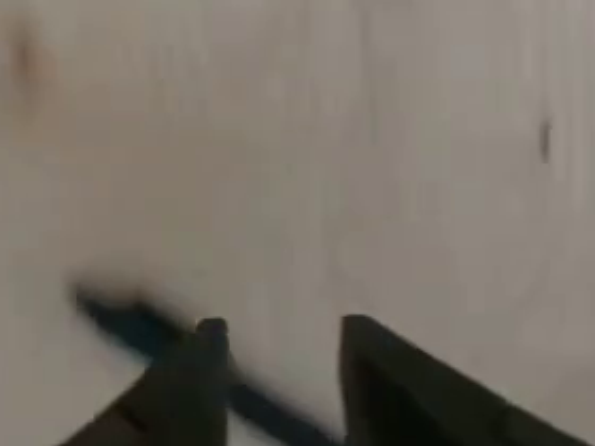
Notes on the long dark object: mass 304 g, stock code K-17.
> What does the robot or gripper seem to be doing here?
Perhaps picking up an object
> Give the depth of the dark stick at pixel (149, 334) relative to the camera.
Approx. 0.167 m.
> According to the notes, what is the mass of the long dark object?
304 g
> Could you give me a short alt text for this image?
Blurry gripper fingers over a pale surface
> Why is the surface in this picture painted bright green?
It isn't bright green; the surface is a pale greyish beige.
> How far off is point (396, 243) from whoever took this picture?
Approx. 0.181 m.
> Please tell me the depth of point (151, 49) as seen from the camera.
Approx. 0.158 m.
